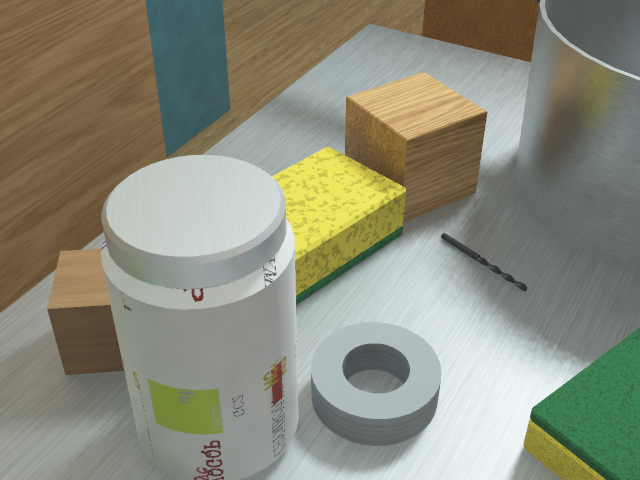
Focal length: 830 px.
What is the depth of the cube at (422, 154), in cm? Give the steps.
Physical size: about 8.4 cm
Endpoints: (398, 80), (440, 207)
Size in pixels = sqrt((440 - 398)^2 + (207 - 80)^2) = 134 px
Distance from the camera = focal length * physical size / size in pixels = 830 * 8.4 / 134 = 52.0 cm
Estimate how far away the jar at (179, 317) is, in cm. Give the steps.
Physical size: about 7.0 cm
Endpoints: (114, 319), (295, 315)
Size in pixels = sqrt((295 - 114)^2 + (319 - 315)^2) = 181 px
Distance from the camera = focal length * physical size / size in pixels = 830 * 7.0 / 181 = 32.1 cm
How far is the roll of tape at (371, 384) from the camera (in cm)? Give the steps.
Physical size: about 5.9 cm
Endpoints: (311, 384), (439, 384)
Size in pixels = 439 - 311 = 128 px
Distance from the camera = focal length * physical size / size in pixels = 830 * 5.9 / 128 = 38.3 cm
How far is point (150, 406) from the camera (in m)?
0.34
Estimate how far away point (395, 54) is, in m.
0.69
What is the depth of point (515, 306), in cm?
45.4
